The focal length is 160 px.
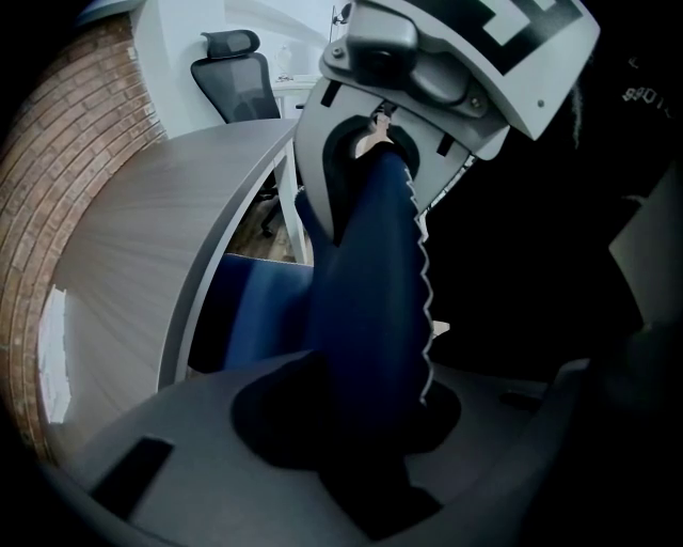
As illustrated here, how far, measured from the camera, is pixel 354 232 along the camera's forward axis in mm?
114

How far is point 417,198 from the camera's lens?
89mm

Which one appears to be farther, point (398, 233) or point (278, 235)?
point (278, 235)

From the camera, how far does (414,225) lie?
8.4 cm

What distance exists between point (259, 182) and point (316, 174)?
237 millimetres

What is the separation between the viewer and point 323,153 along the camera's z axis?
0.262 ft

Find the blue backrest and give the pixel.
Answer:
(367, 287)

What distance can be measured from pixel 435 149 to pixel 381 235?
0.058m

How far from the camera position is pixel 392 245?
8.4cm

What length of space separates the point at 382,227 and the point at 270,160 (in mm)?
279

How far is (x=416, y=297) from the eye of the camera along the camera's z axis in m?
0.067

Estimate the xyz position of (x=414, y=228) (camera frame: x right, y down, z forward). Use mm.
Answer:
(40, -25, 83)

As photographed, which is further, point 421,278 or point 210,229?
point 210,229

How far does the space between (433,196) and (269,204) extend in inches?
49.73

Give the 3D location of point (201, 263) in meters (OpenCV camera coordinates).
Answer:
(-0.154, -0.010, 0.143)

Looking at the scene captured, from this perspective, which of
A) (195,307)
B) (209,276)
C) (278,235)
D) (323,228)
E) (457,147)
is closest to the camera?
(457,147)

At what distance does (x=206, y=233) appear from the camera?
147 millimetres

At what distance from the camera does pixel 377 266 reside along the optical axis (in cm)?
8.7
